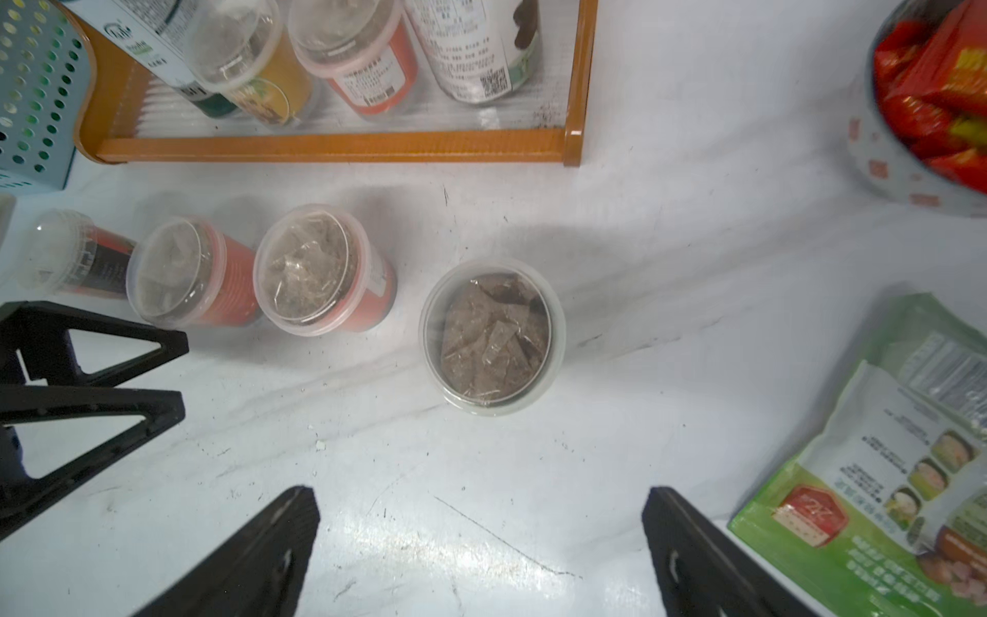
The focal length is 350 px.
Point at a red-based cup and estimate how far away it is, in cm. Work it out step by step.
Pixel: (190, 284)
Edge pixels: (188, 218), (193, 324)
Apparent size = √((193 − 188)² + (324 − 218)²) = 106 px
Actual size ≈ 7.2 cm
Depth = focal length × actual size ÷ apparent size = 350 × 7.2 ÷ 106 = 23.8 cm
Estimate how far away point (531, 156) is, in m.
0.24
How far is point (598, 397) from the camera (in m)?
0.22
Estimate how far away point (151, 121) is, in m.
0.39
